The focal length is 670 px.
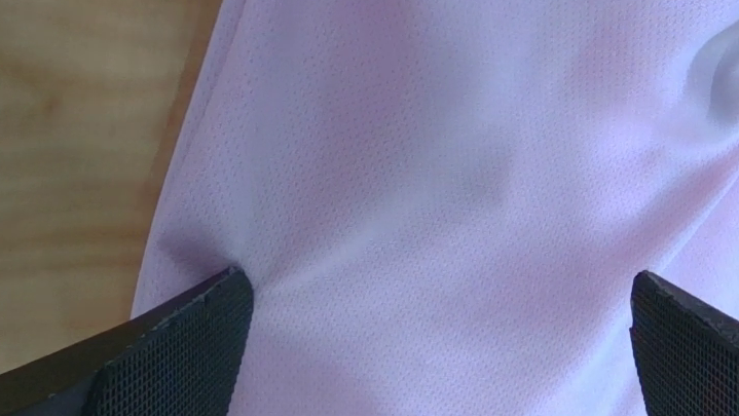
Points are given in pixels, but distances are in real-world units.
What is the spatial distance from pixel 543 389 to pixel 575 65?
9.6 cm

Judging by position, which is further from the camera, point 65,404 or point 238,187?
point 238,187

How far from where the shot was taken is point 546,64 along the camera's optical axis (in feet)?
0.53

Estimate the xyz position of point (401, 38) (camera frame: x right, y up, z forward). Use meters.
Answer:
(0.007, 0.037, 0.147)

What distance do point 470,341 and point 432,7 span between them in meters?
0.09

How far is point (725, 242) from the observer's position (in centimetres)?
21.5

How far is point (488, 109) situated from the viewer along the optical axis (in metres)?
0.16

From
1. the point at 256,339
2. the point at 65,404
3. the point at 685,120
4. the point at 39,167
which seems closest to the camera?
the point at 65,404

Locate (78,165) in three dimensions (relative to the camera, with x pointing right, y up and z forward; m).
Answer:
(-0.056, 0.008, 0.135)

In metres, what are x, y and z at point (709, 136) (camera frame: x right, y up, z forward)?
(0.101, 0.021, 0.187)

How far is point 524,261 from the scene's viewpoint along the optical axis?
0.18 meters

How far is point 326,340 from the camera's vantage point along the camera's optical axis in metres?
0.17

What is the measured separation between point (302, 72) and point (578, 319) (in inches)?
4.31

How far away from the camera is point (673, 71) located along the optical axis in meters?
0.17

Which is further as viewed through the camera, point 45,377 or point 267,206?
point 267,206

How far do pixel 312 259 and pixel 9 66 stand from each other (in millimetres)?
71

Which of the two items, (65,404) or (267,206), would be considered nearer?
(65,404)

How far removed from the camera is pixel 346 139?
0.494ft

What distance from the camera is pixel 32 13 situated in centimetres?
12.3

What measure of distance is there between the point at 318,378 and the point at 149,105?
0.08 m

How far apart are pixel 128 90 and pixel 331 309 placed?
6.8cm

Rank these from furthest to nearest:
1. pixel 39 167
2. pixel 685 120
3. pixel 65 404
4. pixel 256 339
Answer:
pixel 685 120 → pixel 256 339 → pixel 39 167 → pixel 65 404

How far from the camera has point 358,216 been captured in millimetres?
157
